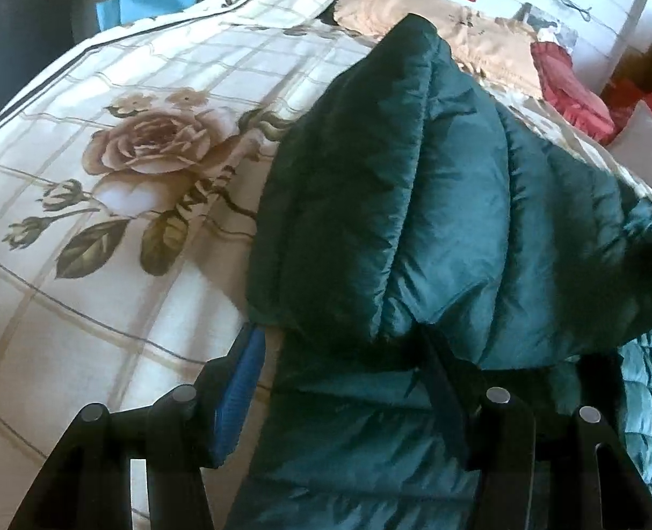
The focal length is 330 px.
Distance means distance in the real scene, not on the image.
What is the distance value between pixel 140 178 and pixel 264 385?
20.1 cm

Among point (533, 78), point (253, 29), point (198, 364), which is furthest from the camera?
point (533, 78)

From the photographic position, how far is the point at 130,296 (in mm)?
187

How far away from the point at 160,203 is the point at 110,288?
8.1 centimetres

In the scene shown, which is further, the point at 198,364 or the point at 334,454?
the point at 198,364

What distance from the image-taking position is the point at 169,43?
1.318 feet

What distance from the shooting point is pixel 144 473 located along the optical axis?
0.129 meters

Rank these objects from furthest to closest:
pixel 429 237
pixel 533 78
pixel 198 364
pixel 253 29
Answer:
1. pixel 533 78
2. pixel 253 29
3. pixel 198 364
4. pixel 429 237

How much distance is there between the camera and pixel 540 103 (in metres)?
0.732

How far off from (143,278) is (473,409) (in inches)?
7.94

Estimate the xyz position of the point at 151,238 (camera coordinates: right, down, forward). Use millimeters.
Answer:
(-126, -18, 215)

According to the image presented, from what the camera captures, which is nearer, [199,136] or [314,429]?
[314,429]

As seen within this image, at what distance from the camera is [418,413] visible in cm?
14.9

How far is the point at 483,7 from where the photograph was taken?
2.696ft

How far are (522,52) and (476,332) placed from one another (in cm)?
107.0

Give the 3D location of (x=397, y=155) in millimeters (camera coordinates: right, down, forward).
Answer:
(25, -39, 111)

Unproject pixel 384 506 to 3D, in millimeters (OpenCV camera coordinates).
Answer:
(26, 112, 121)

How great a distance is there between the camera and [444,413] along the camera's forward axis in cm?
8.3

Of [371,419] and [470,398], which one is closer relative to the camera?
[470,398]

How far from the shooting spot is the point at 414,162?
4.35 inches

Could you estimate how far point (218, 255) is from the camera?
0.706 feet

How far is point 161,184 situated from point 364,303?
214 mm

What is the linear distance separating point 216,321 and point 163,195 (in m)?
0.122
